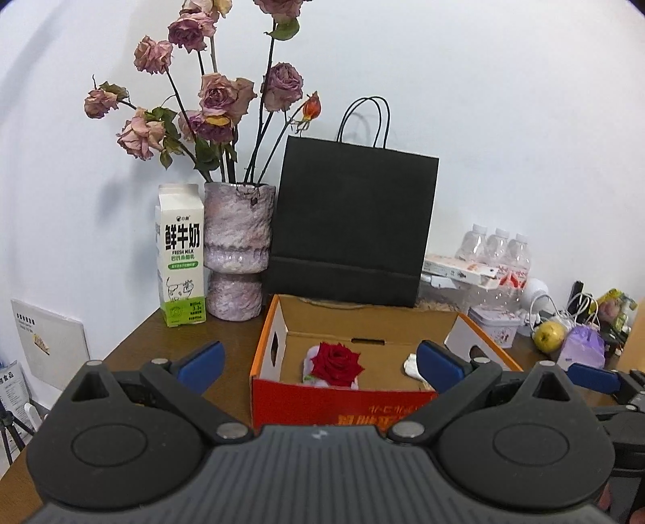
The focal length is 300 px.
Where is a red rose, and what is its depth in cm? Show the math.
Location: (337, 366)
Edge pixels: (317, 354), (356, 376)
Apparent size = √((356 - 317)² + (376 - 354)²) = 45 px
Real size ≈ 4.9 cm
Depth = focal length × real size / apparent size = 300 × 4.9 / 45 = 32.7 cm
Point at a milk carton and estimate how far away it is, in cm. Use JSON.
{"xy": [180, 210], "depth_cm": 41.7}
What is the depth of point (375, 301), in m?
0.50
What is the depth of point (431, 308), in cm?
51.1
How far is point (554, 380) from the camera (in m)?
0.07
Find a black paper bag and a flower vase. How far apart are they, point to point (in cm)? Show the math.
Black paper bag: at (352, 213), depth ≈ 46.7 cm
Flower vase: at (238, 211), depth ≈ 44.8 cm
Offset in the image plane ≈ 17.8 cm
Depth offset = 46.7 - 44.8 = 1.9 cm
Distance = √(offset in the image plane² + depth offset²) = √(17.8² + 1.9²) = 17.9 cm
